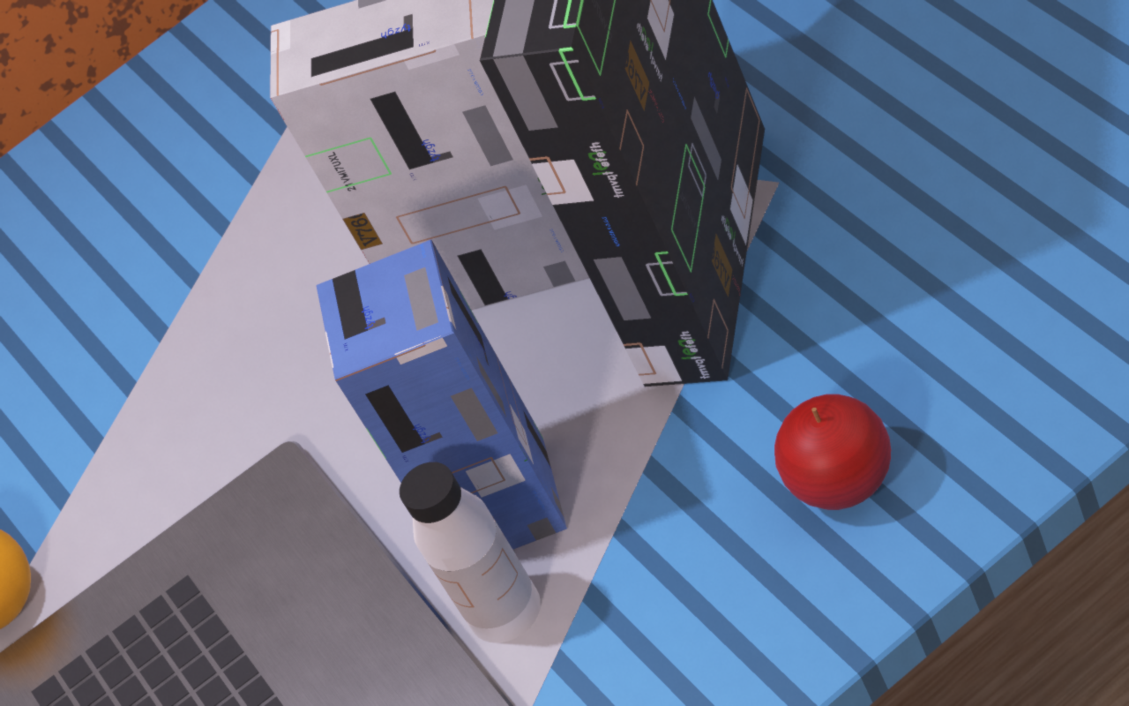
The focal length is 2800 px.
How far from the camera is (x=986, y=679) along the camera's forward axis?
2.307m

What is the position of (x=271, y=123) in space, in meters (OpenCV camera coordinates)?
(-0.195, -0.152, 1.863)

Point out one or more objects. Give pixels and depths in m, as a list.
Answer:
- bottle (469, 554): 1.477 m

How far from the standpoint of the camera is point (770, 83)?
1.734m

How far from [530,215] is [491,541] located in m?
0.236

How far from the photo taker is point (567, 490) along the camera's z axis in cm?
158.8

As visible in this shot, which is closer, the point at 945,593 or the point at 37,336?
the point at 945,593

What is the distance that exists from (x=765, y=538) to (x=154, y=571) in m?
0.367

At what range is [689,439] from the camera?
158.2 cm

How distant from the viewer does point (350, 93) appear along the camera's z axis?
1.554m

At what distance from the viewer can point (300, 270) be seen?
1.768 m

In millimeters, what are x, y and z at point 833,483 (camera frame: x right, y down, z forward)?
(142, 69, 1480)

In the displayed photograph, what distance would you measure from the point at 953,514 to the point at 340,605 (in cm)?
34.8

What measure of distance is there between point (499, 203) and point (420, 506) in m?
0.244

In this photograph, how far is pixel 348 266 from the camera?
1.756 m

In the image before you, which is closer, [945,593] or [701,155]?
[945,593]

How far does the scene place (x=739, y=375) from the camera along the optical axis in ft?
5.245

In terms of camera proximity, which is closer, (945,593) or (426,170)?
(945,593)
